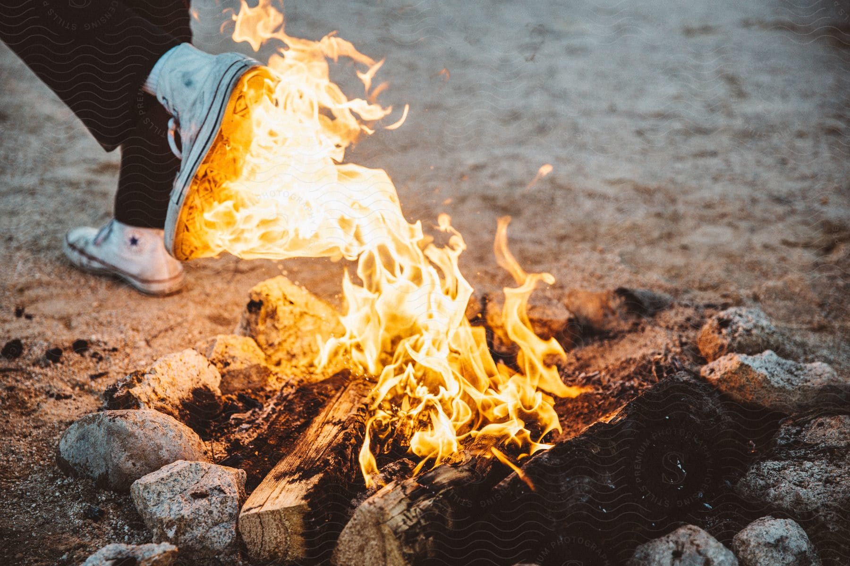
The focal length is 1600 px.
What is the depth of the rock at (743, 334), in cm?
199.7
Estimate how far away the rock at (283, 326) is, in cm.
200.1
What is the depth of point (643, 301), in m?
2.154
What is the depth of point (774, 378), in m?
1.861
